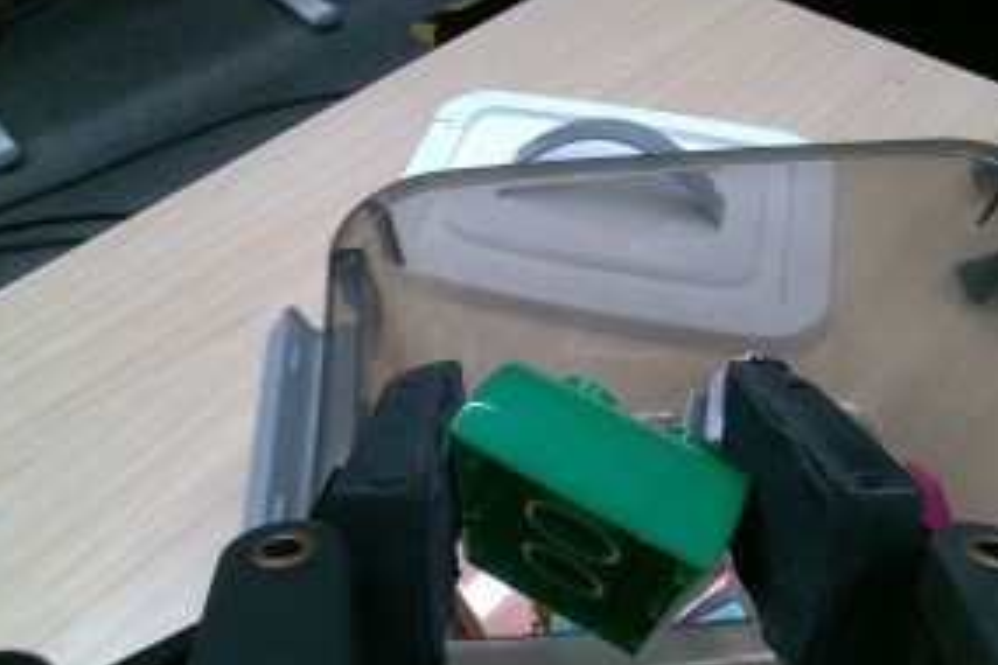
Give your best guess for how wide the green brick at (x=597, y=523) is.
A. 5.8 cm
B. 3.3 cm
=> B. 3.3 cm
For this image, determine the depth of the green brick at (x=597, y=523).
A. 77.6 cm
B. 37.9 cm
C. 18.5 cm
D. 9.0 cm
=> D. 9.0 cm
